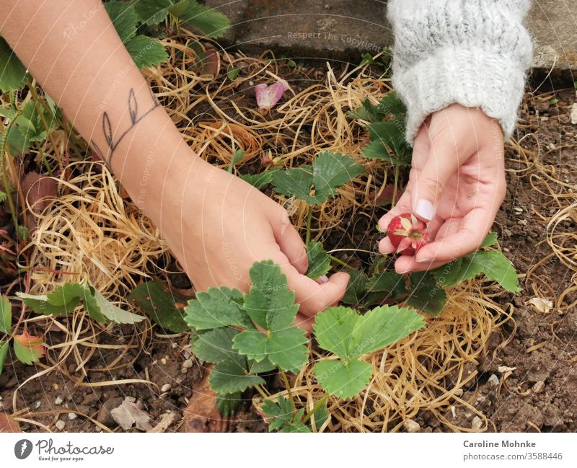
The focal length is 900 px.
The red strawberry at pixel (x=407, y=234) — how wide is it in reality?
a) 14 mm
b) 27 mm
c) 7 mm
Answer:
b
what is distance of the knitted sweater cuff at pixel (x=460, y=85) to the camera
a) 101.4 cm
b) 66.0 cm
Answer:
b
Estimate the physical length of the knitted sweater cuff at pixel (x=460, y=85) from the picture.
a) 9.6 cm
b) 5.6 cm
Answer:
a
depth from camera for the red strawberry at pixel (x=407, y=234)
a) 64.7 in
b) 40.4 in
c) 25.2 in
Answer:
c
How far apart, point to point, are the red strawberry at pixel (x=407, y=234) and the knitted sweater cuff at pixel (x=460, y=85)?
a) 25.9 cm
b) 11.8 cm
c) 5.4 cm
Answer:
b
